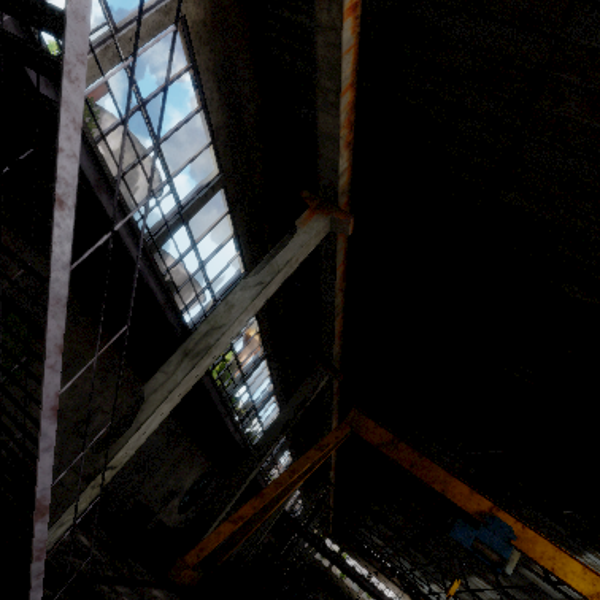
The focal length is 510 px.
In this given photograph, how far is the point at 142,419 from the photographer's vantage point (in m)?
8.04

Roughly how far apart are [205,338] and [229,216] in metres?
5.00

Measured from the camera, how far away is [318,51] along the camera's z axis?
7.42 meters

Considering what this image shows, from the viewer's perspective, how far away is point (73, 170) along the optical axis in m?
2.63

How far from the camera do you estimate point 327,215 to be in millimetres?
9978

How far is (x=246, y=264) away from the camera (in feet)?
48.4

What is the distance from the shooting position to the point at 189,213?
36.7ft

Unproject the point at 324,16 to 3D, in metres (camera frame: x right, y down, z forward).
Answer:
(0.31, -3.90, 6.89)

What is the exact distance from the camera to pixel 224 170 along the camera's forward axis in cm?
1146

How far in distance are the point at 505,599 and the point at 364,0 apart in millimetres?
37780

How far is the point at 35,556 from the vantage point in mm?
4366

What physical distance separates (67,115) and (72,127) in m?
0.07

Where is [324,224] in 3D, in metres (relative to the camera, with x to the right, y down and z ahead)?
(0.44, -1.51, 9.96)

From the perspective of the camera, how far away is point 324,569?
59.7m

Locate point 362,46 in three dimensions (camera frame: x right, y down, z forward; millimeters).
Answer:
(1090, -4563, 9073)
